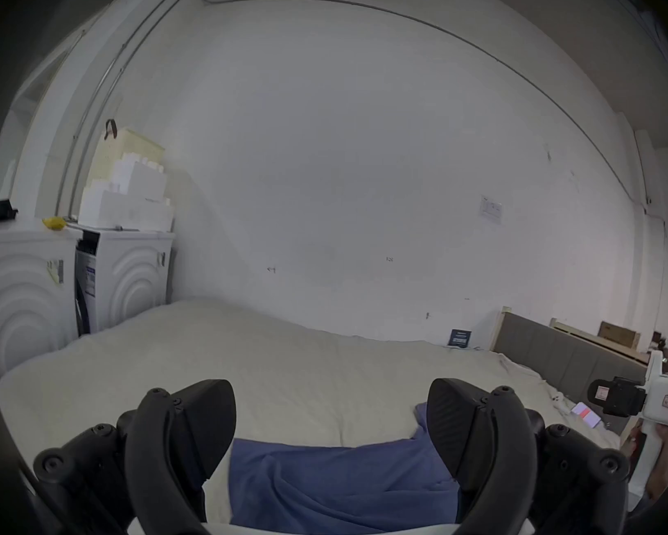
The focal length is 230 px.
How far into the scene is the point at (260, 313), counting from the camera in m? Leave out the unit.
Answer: 1.29
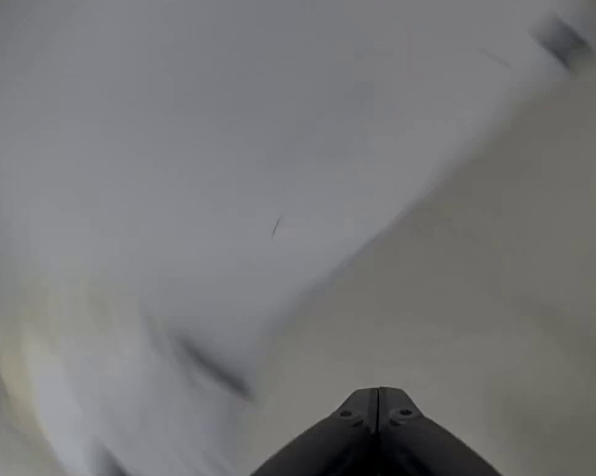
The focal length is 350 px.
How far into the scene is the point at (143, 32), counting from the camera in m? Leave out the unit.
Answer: 1.06
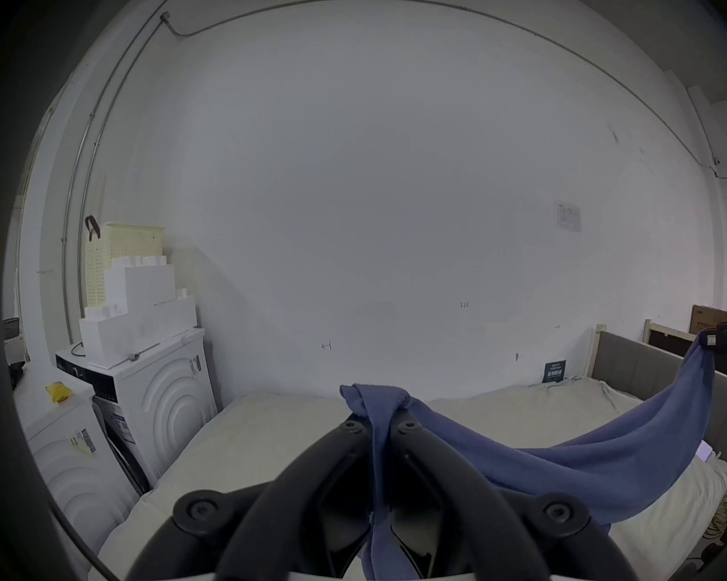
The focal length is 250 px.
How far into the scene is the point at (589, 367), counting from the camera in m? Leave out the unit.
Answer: 1.04
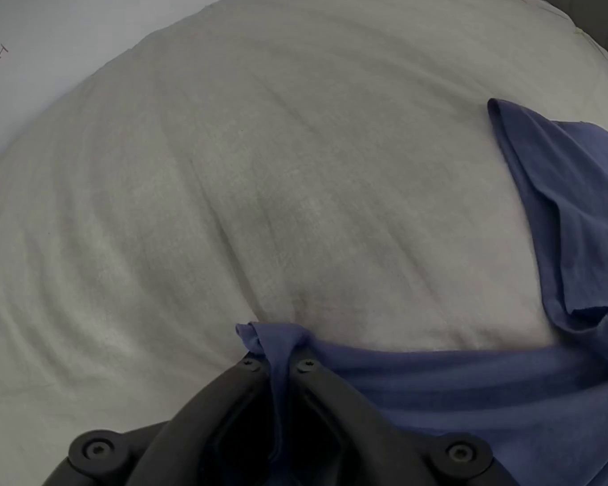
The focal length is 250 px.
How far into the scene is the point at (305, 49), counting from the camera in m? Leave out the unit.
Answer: 0.19
